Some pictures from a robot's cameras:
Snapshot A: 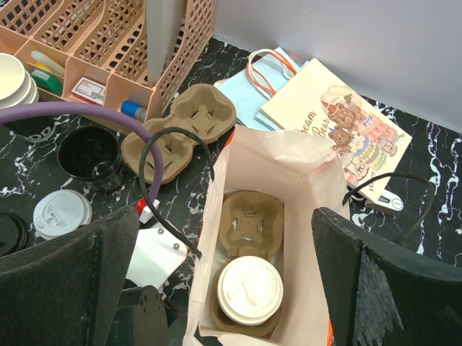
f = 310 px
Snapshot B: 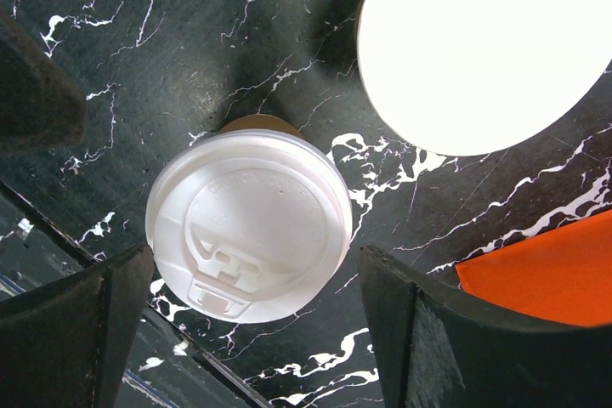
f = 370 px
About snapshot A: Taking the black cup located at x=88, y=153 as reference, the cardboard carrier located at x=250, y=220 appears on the right side in the photo.
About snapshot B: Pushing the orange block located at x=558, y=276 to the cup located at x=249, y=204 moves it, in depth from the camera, closer
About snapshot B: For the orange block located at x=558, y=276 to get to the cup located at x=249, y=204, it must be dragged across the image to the left.
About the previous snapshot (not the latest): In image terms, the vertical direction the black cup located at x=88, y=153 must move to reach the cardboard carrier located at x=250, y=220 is down.
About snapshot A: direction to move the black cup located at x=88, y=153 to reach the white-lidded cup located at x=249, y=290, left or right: right
